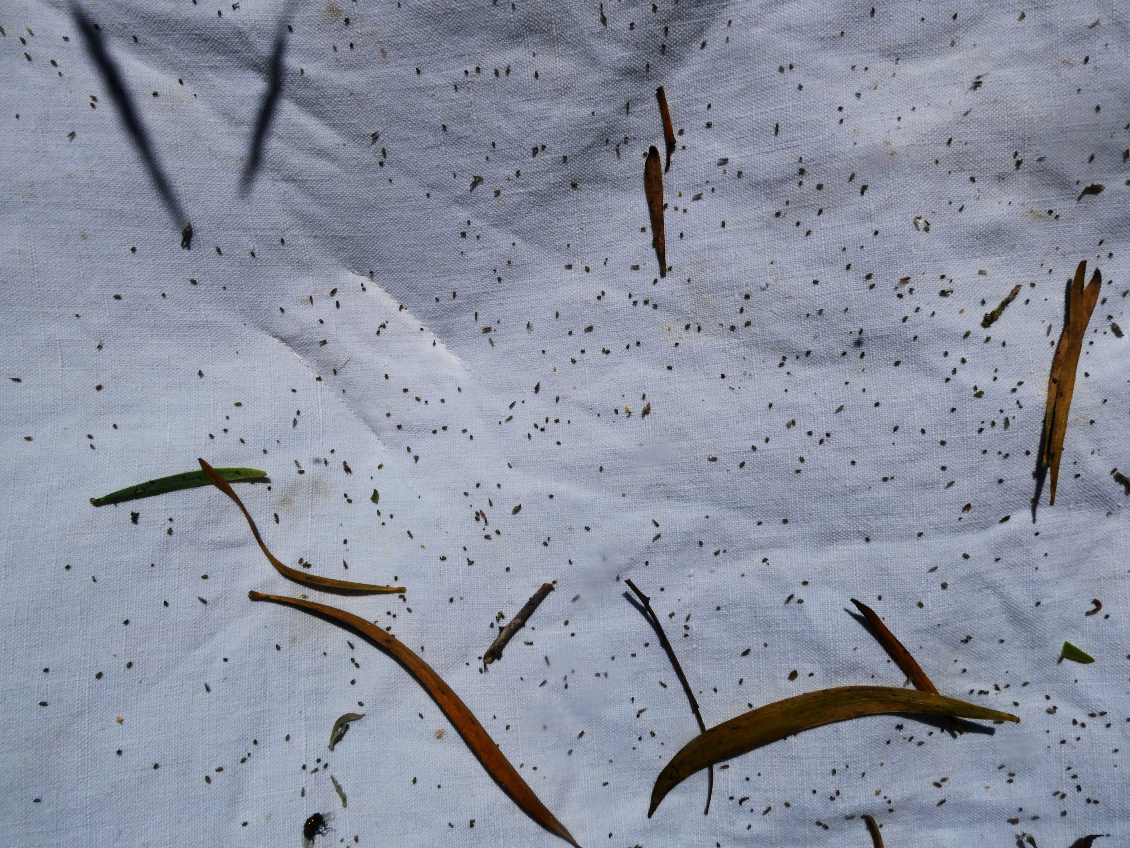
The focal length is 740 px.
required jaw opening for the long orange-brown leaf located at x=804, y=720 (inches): 0.3
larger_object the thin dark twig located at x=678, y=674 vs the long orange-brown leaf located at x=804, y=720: long orange-brown leaf
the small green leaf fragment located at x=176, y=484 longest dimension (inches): 1.7
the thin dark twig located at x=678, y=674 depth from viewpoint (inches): 7.4
